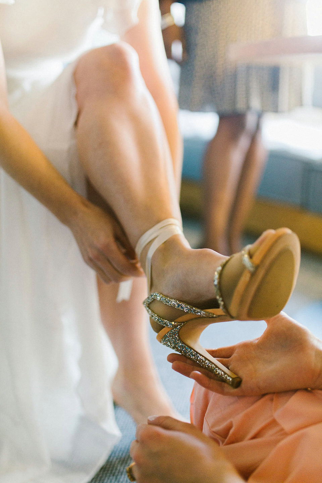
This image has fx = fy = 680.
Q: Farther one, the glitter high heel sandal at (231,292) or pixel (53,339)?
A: pixel (53,339)
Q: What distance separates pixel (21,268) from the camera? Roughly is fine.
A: 1054 mm
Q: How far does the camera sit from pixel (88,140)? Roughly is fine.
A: 967 mm
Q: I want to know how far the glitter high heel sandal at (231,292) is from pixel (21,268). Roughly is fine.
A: 423 mm
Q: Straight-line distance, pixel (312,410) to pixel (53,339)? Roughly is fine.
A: 480 mm
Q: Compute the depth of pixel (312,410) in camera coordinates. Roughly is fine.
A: 747 mm
